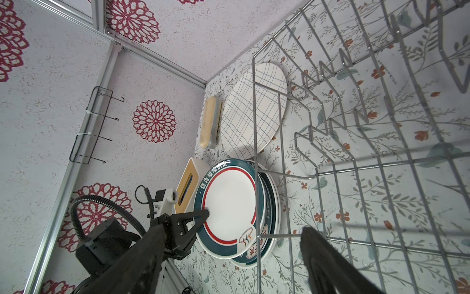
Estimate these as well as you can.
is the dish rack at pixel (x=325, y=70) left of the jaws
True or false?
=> false
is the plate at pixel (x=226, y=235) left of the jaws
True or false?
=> true
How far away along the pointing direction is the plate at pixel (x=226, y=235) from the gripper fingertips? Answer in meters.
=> 0.164 m or so.
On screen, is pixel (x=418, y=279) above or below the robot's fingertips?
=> In the frame, pixel (x=418, y=279) is below the robot's fingertips.
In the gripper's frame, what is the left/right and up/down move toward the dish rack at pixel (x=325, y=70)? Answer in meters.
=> Shift 0.176 m right and 0.063 m up.
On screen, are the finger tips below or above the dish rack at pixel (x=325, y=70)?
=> The finger tips appear below the dish rack at pixel (x=325, y=70) in the 2D image.
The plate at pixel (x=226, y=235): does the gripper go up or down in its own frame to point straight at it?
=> Move down.
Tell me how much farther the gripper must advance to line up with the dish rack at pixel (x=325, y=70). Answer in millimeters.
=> 267 mm along the approach axis.
